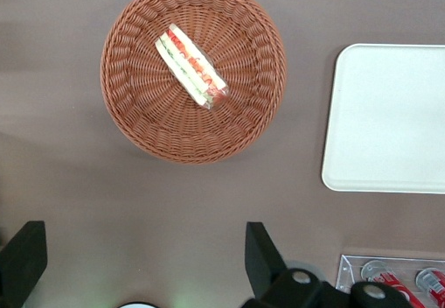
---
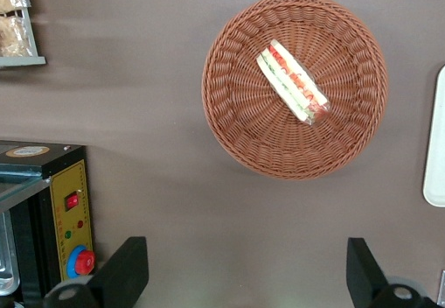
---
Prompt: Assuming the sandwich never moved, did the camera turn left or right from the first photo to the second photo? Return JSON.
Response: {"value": "left"}

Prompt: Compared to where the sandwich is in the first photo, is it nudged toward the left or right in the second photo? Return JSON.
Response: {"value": "right"}

